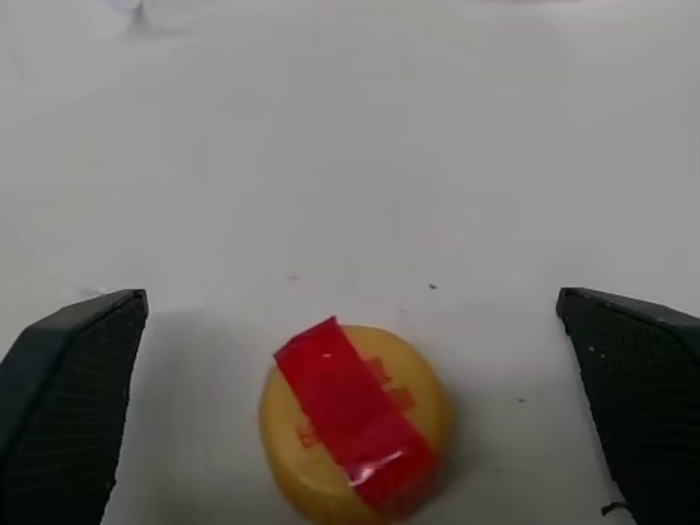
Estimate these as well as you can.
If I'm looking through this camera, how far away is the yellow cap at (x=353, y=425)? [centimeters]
8.2 cm.
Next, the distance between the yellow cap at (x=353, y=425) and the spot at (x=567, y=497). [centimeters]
3.6 cm.
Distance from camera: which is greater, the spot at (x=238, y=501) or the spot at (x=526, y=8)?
The spot at (x=526, y=8).
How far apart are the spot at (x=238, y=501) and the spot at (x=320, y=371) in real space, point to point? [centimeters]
2.5 cm.
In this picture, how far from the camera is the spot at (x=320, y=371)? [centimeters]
8.6 cm.
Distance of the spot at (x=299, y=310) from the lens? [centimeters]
10.9 cm.
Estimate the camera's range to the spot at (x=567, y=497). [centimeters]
9.2 cm.
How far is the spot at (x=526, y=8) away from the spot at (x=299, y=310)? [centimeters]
10.9 cm.
